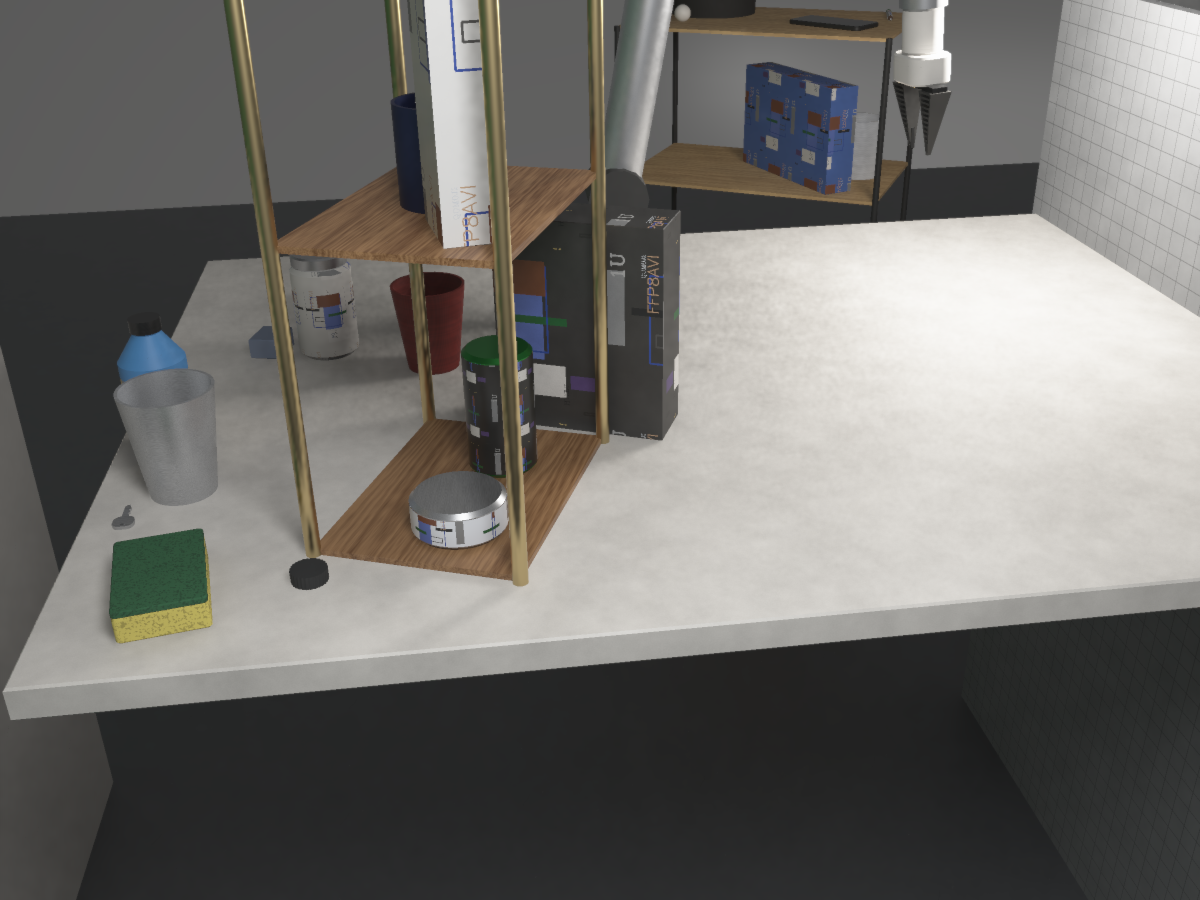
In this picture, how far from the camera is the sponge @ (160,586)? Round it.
approx. 1.0 metres

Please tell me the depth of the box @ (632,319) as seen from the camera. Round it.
approx. 1.2 metres

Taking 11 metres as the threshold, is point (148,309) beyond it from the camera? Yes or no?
no

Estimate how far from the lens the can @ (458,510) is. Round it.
approx. 1.0 metres

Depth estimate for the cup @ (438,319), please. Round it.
approx. 1.4 metres

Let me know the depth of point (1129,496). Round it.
approx. 1.1 metres

